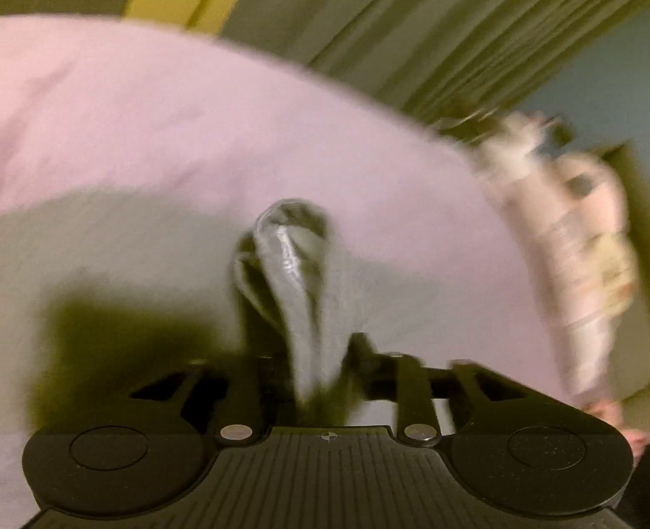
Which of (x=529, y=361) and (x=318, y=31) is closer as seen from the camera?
(x=529, y=361)

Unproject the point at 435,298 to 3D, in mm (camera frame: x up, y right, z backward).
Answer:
(-34, 110, -296)

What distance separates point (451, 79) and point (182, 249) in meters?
1.432

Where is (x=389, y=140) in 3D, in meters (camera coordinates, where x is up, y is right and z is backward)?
(0.164, 0.084, -0.384)

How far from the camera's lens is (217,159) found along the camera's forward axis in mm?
190

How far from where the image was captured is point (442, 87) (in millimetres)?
1174

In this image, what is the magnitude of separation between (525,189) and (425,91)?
2.679ft

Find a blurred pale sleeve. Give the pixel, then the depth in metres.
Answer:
(577,249), 0.544 metres

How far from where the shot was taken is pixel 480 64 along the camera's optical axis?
1053 millimetres

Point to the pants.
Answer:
(302, 283)

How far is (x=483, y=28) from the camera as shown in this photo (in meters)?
0.865

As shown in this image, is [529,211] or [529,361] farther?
[529,211]

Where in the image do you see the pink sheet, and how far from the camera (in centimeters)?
(202,116), 19.9 centimeters

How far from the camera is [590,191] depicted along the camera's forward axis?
648mm

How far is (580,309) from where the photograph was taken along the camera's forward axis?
519 mm

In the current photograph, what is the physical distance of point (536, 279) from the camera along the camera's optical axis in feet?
1.908

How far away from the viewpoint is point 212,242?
6.51 inches

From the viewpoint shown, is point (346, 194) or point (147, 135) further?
point (346, 194)

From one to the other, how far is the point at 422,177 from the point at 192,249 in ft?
1.115

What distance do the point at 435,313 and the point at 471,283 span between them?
0.116 m
